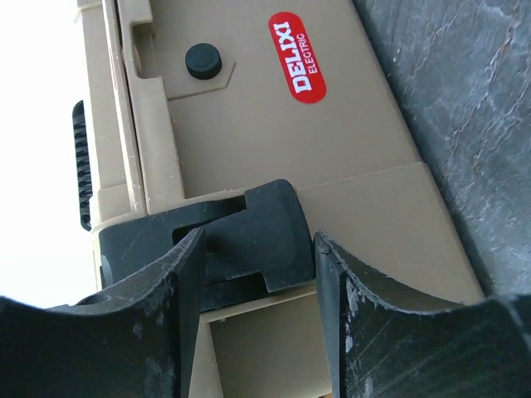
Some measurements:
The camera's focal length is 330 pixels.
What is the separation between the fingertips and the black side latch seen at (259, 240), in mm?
roughly 1 mm
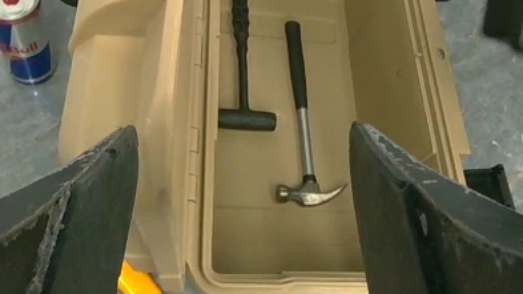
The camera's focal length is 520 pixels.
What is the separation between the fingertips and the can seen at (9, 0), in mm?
roughly 420 mm
